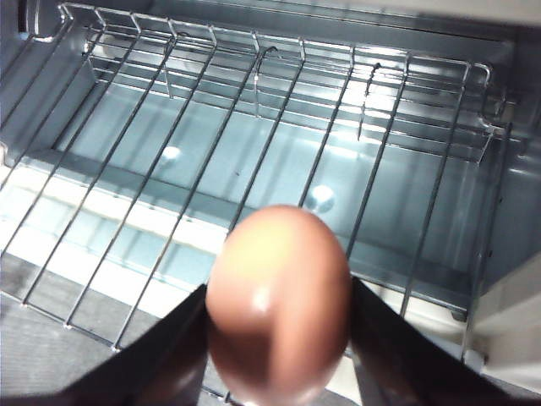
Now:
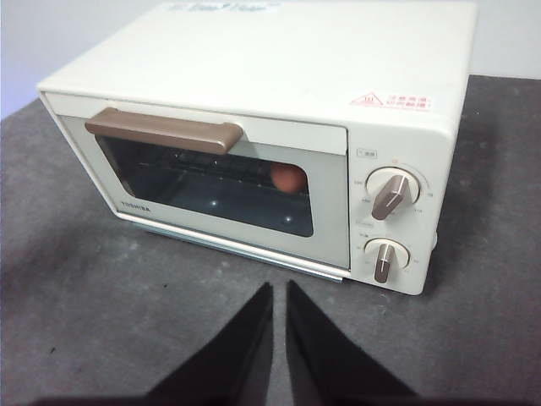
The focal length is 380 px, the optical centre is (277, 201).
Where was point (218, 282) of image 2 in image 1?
hidden
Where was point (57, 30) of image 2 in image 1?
out of view
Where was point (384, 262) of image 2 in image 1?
out of view
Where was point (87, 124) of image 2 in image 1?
out of view
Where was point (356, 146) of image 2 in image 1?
out of view
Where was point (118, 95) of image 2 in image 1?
out of view
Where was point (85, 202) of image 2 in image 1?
out of view
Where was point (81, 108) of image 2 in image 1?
out of view
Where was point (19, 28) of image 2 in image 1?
out of view
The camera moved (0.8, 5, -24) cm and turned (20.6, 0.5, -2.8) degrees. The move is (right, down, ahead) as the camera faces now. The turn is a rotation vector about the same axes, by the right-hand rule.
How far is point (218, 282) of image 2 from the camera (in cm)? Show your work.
Same point in image 1: hidden, so can't triangulate
Depth by eye ≈ 41.6 cm
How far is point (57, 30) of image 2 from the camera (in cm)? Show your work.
Same point in image 1: out of view, so can't triangulate
Depth by eye ≈ 84.0 cm
